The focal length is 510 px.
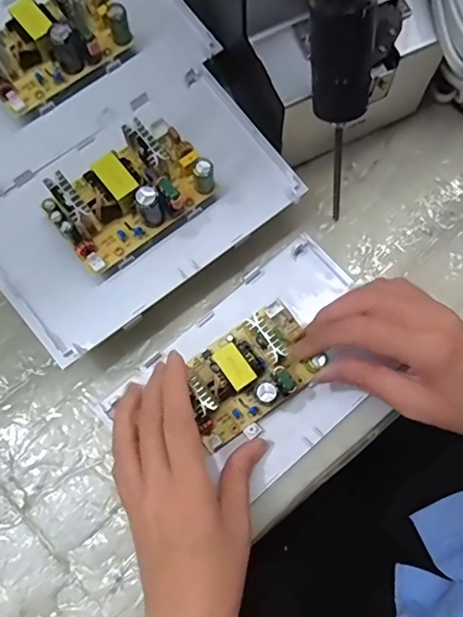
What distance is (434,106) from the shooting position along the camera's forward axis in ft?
1.365

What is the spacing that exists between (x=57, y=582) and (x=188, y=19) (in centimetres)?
40.0

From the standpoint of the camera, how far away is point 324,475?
1.099ft

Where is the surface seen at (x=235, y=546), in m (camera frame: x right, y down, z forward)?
(0.002, 0.138, 0.277)

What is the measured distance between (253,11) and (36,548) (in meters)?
0.366

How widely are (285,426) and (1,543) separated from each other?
0.672ft

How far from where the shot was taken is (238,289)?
37.5 centimetres

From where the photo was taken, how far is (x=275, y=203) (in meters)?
0.353

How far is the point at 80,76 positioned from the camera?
372 mm

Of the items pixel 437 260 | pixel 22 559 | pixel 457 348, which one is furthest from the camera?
pixel 437 260

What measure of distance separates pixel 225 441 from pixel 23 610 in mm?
171

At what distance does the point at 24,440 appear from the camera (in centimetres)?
35.0

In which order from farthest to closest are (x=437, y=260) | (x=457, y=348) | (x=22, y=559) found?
(x=437, y=260)
(x=22, y=559)
(x=457, y=348)

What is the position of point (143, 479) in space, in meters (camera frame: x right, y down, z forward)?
(-0.051, 0.101, 0.290)

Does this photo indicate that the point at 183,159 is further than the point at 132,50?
No

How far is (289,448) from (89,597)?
164mm

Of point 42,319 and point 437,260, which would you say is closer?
point 42,319

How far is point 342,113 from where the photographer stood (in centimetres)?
31.7

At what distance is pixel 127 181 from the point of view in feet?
1.055

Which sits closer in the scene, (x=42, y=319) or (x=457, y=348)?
(x=457, y=348)

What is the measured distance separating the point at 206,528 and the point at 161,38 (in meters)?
0.332

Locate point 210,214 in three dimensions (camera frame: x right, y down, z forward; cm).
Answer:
(-1.3, -6.0, 35.1)

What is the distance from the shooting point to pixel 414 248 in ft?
1.254
